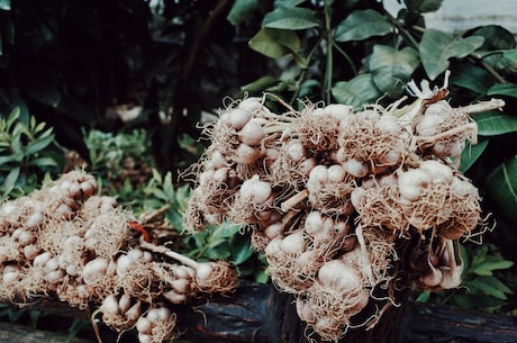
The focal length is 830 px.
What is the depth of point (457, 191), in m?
0.634
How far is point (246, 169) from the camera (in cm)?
71.8
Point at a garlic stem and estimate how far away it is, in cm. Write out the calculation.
Pixel: (451, 134)
Opposite edges: (416, 140), (477, 128)
Apparent span = √((477 − 416)² + (140 − 128)²) = 62 px
Real span ≈ 4.9 cm
Distance from the camera = focal length × real span / apparent span = 830 × 4.9 / 62 = 65.6 cm
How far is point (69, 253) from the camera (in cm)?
82.7
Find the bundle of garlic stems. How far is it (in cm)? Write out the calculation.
Pixel: (345, 198)
Opposite edges: (194, 187), (480, 209)
Apparent span = √((480 − 194)² + (209 − 187)²) = 287 px
Real span ≈ 23.3 cm
Distance from the camera = focal length × real span / apparent span = 830 × 23.3 / 287 = 67.4 cm
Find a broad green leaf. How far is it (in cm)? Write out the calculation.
Pixel: (444, 50)
Opposite edges: (420, 57), (482, 37)
Apparent span = √((482 − 420)² + (57 − 37)²) = 65 px
Real span ≈ 7.2 cm
Distance from the camera = focal length × real span / apparent span = 830 × 7.2 / 65 = 91.9 cm
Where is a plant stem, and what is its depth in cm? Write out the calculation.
Pixel: (170, 254)
Opposite edges: (139, 242), (198, 265)
Apparent span = √((198 − 139)² + (265 − 242)²) = 63 px
Real span ≈ 6.4 cm
Distance from the camera = focal length × real span / apparent span = 830 × 6.4 / 63 = 84.3 cm
